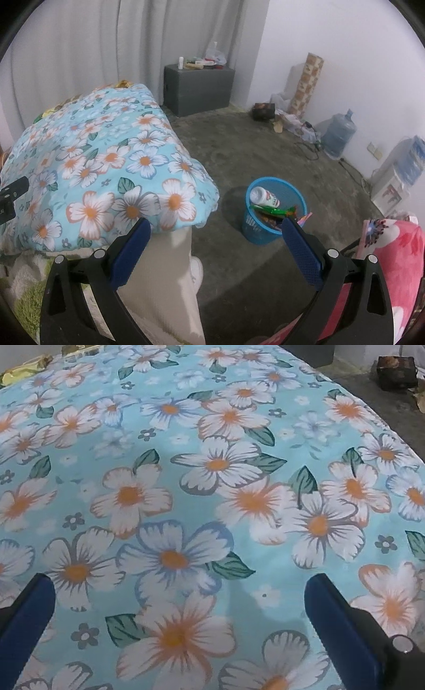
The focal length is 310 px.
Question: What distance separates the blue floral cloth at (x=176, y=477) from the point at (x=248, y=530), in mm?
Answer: 77

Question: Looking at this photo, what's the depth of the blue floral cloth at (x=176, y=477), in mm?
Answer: 250

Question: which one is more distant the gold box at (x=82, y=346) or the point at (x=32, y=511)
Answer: gold box at (x=82, y=346)

